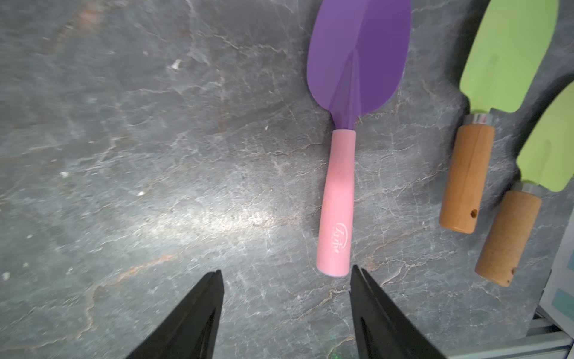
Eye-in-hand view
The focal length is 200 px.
Input: In the direction the gripper is pointing, how far off is the purple-bladed shovel (mm)? A rough figure will do. Say it as you would aloud.
Output: One hundred four millimetres.
Input: Is the pink handle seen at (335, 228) beyond where the jaws end up after a 20 millimetres advance along their pointing direction?
Output: Yes.
Input: Is the purple-bladed shovel left or right of the gripper, and by how much (mm)? A rough figure will do. Say it as you would aloud.
Output: Fifty-four millimetres right.
Input: which way in the cam pic up or down so the jaws face the purple-bladed shovel
Output: Up.
Input: What lateral offset separates the pink handle from the gripper's fingertips (mm)? A rough figure will do. Say it as you would aloud.
Output: Thirty-eight millimetres right.
